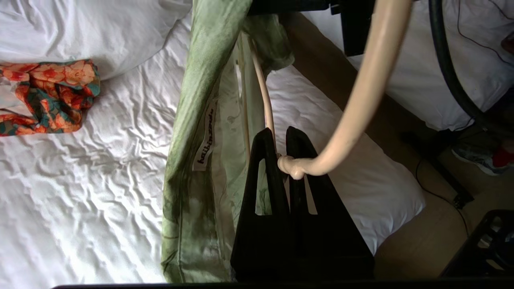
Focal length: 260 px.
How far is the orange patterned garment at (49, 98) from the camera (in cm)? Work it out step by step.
True size ≈ 22.6 cm
Endpoints: (48, 63), (50, 132)
Apparent size = √((50 - 48)² + (132 - 63)²) = 69 px
Depth = focal length · true size / apparent size = 260 · 22.6 / 69 = 85.2 cm
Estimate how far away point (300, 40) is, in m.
1.842
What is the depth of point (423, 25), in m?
1.114
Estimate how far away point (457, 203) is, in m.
1.390
